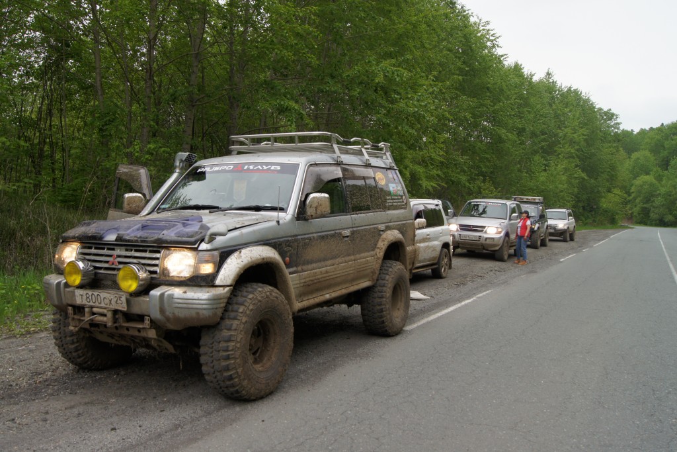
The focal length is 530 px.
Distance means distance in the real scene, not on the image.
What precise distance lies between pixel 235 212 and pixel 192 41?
11299mm

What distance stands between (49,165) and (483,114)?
24.5 m

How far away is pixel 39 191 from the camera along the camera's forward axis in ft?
41.1

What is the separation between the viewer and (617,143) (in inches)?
3081

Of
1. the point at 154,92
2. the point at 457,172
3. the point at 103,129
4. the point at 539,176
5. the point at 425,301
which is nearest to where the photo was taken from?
the point at 425,301

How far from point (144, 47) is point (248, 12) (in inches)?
143

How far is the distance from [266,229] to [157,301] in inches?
45.5

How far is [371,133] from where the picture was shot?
16.3 metres

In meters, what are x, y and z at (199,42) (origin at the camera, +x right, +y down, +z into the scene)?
(-3.86, -5.09, 14.71)

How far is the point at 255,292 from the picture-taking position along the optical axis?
14.5 feet

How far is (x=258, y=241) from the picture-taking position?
4586mm

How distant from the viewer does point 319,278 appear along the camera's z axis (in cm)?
538

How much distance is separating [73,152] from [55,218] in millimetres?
3139

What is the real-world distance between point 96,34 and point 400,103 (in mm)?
8177

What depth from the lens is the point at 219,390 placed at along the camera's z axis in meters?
4.18

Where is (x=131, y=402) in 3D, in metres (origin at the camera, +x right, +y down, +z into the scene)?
(-1.69, 1.44, 4.33)

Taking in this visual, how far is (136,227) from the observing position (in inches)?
171

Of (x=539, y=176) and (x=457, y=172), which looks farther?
(x=539, y=176)

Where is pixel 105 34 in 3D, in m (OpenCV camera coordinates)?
(-5.59, -4.58, 12.70)

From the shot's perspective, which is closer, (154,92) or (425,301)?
(425,301)

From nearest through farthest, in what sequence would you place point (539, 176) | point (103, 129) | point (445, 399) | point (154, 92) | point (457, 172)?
point (445, 399)
point (103, 129)
point (154, 92)
point (457, 172)
point (539, 176)

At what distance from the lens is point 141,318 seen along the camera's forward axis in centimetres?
421

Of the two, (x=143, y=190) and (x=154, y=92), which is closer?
(x=143, y=190)
